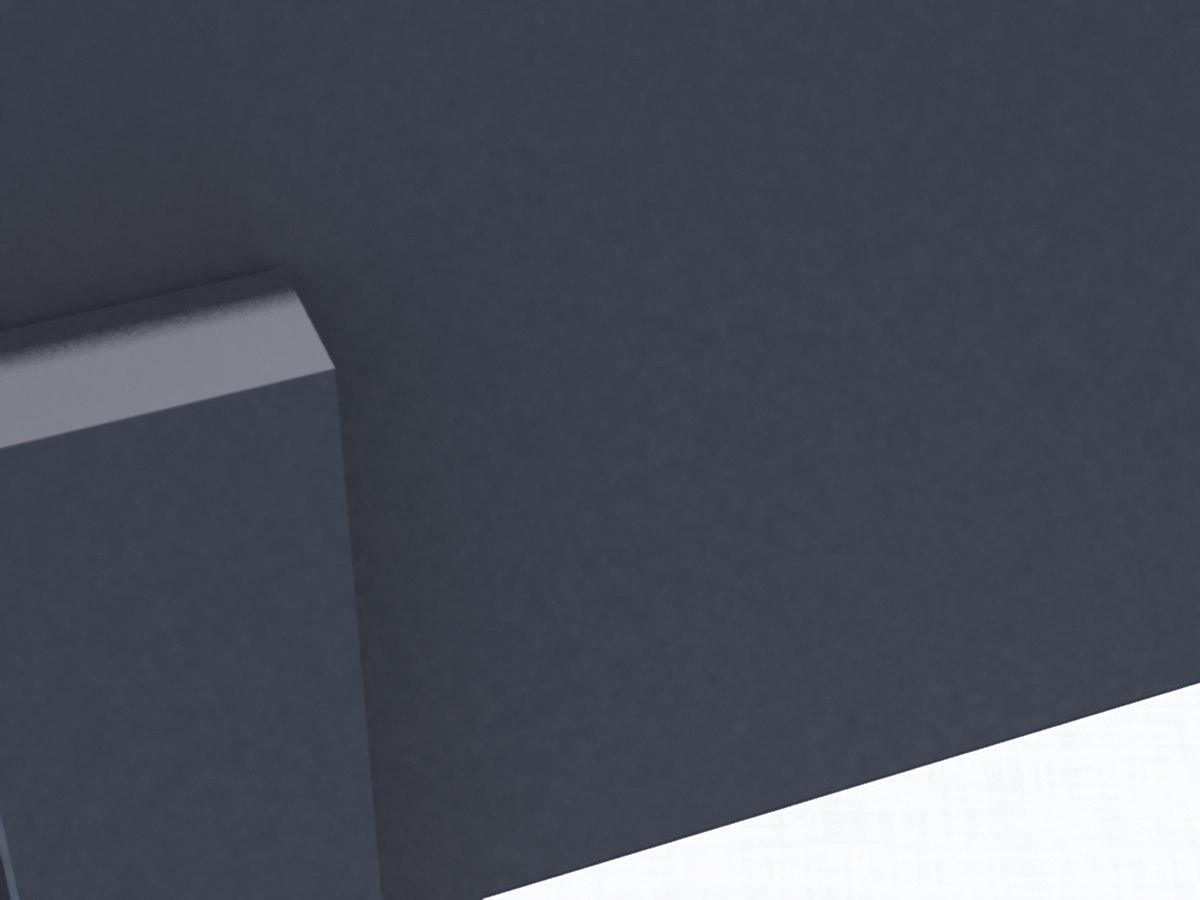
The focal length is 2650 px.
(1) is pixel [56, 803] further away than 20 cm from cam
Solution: Yes.
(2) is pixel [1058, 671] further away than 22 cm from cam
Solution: Yes.
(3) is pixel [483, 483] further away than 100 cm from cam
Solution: No.
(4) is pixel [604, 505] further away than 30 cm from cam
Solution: Yes.
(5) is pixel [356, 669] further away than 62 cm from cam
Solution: No.
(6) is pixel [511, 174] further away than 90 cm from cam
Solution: No.
